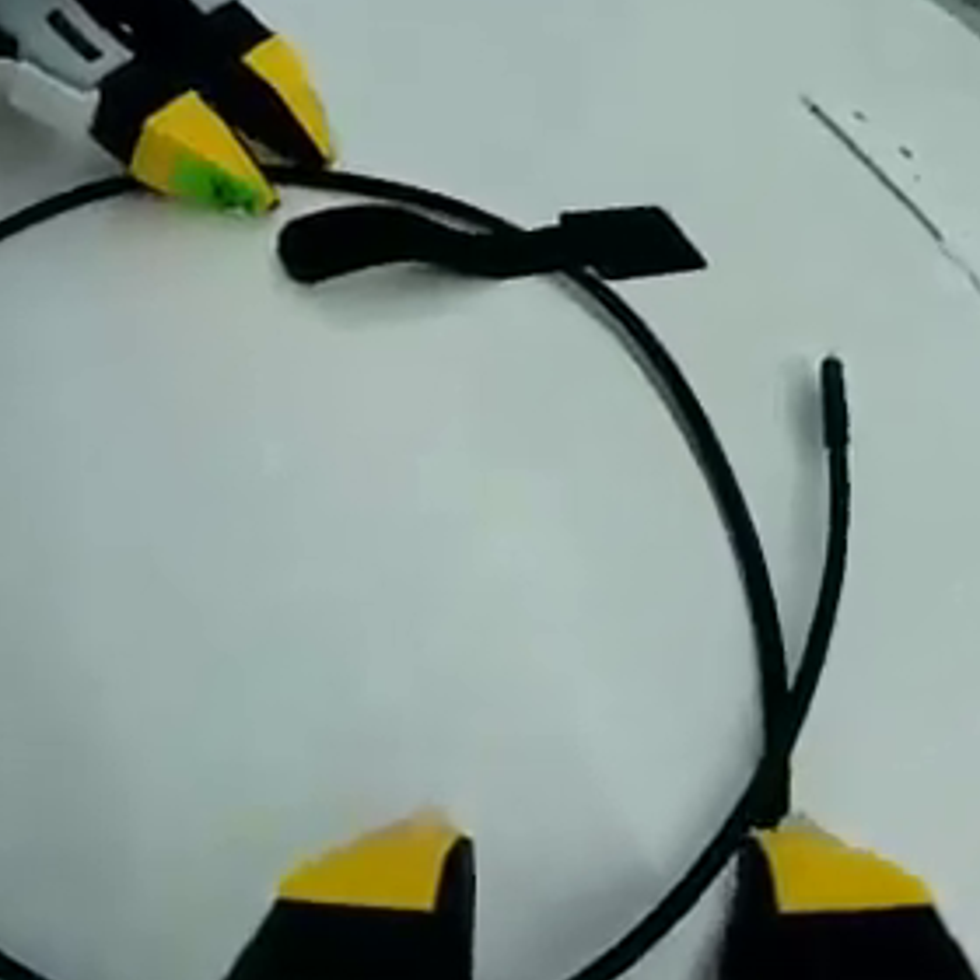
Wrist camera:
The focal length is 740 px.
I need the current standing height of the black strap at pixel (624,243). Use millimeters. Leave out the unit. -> 19
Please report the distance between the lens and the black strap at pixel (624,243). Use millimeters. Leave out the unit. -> 245
